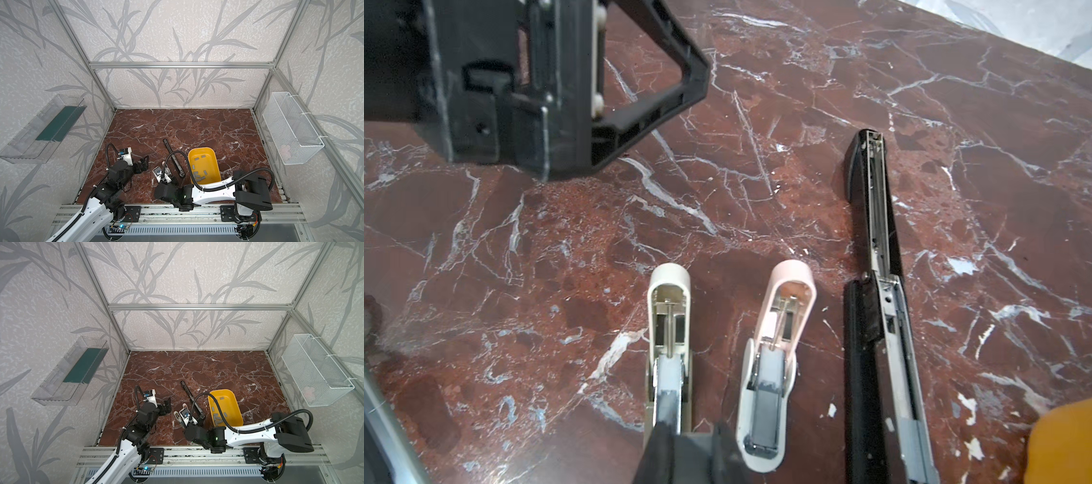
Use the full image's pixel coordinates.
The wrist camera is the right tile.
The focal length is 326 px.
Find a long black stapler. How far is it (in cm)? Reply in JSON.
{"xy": [882, 280], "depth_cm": 21.7}
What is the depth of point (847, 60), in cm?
39.1
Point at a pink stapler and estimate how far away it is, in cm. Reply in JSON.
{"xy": [780, 341], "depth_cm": 19.5}
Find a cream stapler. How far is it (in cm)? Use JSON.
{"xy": [670, 310], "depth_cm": 18.0}
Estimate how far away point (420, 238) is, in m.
0.26
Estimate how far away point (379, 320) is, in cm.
22.7
